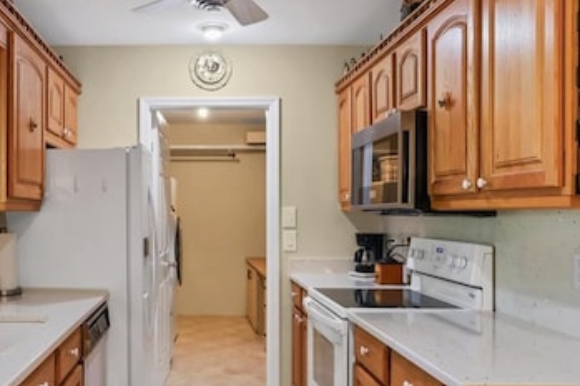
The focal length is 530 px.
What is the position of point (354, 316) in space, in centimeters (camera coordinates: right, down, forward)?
(24, 49, 221)

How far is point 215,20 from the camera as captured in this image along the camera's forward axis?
3.11 m

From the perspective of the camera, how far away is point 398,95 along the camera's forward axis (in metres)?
2.75

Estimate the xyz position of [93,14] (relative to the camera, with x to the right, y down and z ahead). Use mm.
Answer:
(-1119, -1021, 2911)

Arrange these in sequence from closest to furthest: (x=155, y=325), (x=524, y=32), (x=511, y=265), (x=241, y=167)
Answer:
(x=524, y=32)
(x=511, y=265)
(x=155, y=325)
(x=241, y=167)

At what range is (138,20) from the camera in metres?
3.04

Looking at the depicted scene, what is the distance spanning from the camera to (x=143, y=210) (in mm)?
2751

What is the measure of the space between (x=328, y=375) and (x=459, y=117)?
50.5 inches

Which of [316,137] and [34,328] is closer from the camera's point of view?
[34,328]

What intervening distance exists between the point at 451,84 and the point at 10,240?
7.00 feet

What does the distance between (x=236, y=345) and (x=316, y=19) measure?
3.20 meters

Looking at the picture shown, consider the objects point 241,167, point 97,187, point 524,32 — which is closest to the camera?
point 524,32

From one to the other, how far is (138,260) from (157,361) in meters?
1.00

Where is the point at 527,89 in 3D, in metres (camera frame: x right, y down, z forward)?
(0.68, -0.30, 1.70)

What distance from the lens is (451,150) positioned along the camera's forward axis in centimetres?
221

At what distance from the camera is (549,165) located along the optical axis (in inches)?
63.2

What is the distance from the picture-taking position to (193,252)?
644 cm

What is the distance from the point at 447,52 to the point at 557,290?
37.8 inches

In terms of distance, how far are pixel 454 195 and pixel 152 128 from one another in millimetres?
2131

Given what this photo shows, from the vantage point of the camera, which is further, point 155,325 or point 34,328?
point 155,325

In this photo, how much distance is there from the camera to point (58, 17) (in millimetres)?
2930

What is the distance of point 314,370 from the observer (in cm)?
280

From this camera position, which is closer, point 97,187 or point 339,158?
point 97,187
